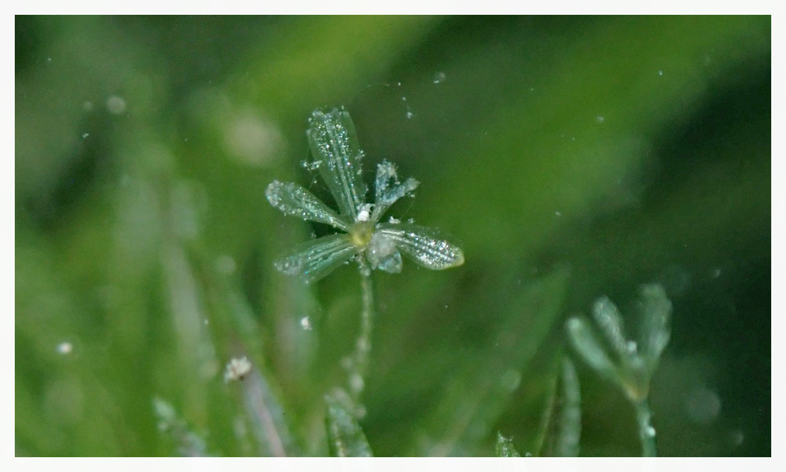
Prompt: How far apart are the slender green stem at (363, 336) and the flower petal at (338, 158) in real space, point to point (metres)? Use a full sentence.
Response: Taking depth into account, the slender green stem at (363, 336) and the flower petal at (338, 158) are 0.010 m apart.

Prompt: How far apart are the blurry leaf blade at (492, 370) and the narrow green leaf at (569, 412) in real space, point to point (metres)? Use a full sentence.
Response: Taking depth into account, the blurry leaf blade at (492, 370) and the narrow green leaf at (569, 412) are 0.004 m apart.

Prompt: How far apart are point (214, 257) and the aquatic plant sprout at (354, 226) in real space, point to point (metres)? Use a full sentence.
Response: Taking depth into account, point (214, 257) and the aquatic plant sprout at (354, 226) are 0.008 m apart.

